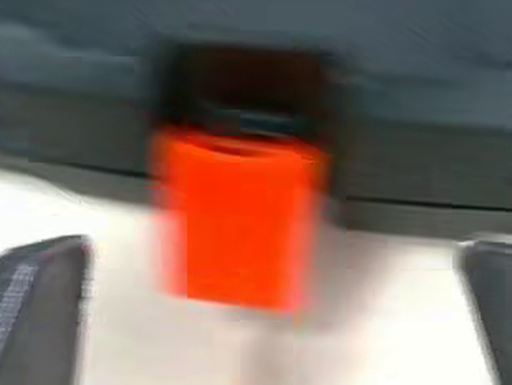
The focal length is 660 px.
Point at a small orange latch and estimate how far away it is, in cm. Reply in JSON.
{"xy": [237, 196], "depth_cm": 11.7}
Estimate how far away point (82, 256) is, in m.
0.097
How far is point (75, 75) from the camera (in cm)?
11.9
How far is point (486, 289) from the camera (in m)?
0.100
